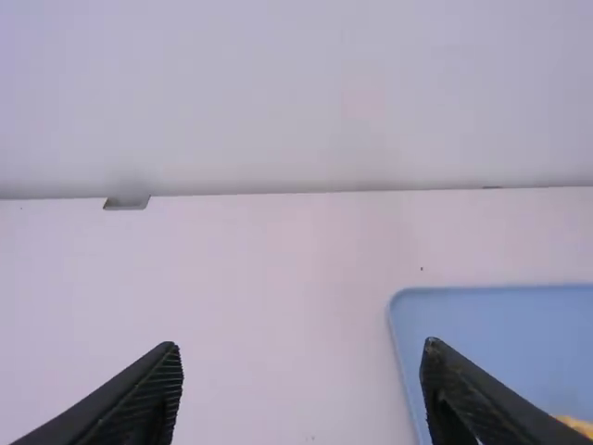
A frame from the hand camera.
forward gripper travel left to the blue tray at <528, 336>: 21.7 centimeters
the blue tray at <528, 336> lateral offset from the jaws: right: 23.7 centimeters
